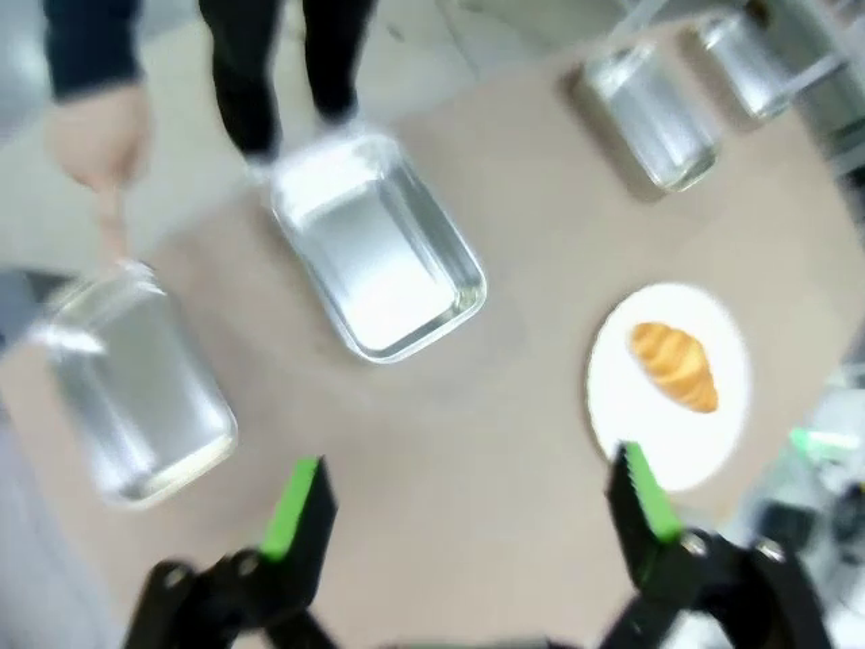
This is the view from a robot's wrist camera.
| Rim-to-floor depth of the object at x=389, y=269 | 48 mm |
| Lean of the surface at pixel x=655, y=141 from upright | 88° |
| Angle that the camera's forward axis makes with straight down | 14° |
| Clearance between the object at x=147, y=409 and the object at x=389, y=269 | 113 mm |
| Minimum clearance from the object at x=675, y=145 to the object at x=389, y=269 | 223 mm |
